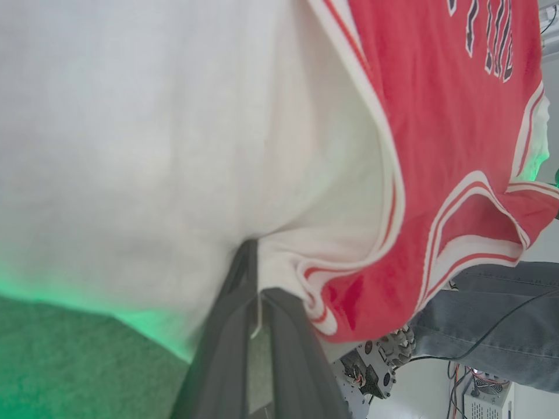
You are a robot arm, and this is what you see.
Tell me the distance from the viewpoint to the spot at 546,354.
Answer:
21.4 inches
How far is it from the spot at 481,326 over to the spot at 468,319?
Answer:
1.1 inches
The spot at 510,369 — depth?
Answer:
22.5 inches
